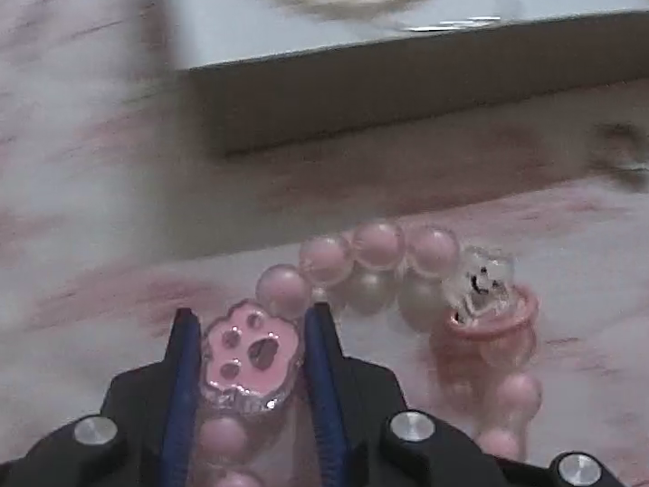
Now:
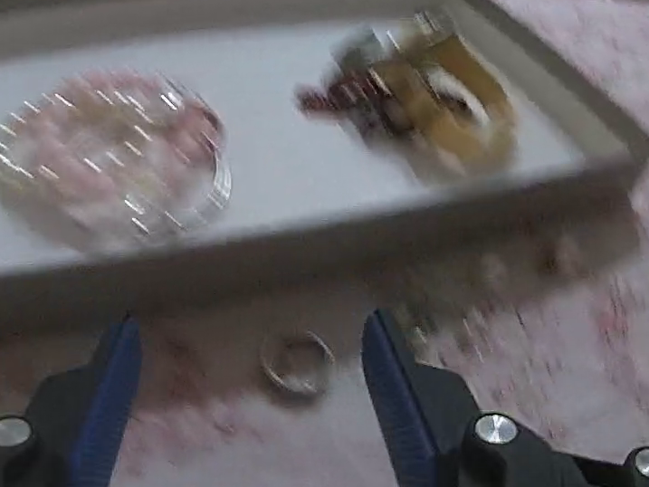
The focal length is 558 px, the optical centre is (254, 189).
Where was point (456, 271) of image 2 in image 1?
out of view
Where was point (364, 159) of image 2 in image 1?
out of view
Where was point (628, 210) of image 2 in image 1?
out of view
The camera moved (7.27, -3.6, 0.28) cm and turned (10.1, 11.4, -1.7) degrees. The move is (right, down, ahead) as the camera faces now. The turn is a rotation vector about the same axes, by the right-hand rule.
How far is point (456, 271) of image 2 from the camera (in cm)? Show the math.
Same point in image 1: out of view, so can't triangulate
Depth ≈ 19.8 cm
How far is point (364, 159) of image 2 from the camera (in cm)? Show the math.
Same point in image 1: out of view, so can't triangulate
Depth ≈ 24.1 cm
